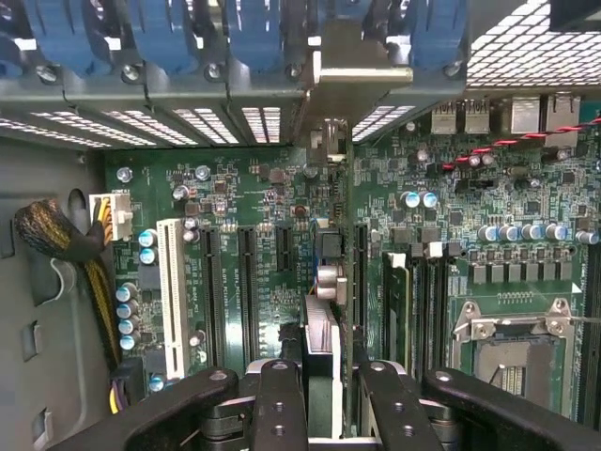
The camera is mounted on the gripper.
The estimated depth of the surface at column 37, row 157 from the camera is 15 cm.
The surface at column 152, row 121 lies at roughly 12 cm from the camera.
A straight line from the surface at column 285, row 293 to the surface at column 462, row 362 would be 12 cm long.
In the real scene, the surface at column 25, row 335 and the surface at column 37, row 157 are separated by 7 cm, point to point.
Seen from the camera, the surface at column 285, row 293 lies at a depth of 21 cm.
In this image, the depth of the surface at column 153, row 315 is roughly 21 cm.
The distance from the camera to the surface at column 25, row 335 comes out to 15 cm.
